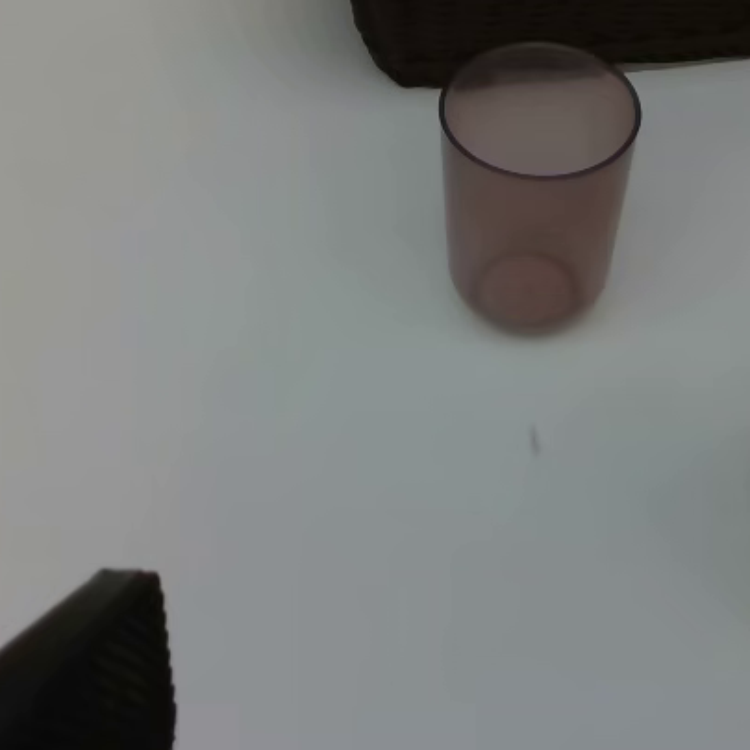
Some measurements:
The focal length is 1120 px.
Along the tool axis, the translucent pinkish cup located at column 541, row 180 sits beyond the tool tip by 240 mm.
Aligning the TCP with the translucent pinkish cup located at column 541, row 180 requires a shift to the right.
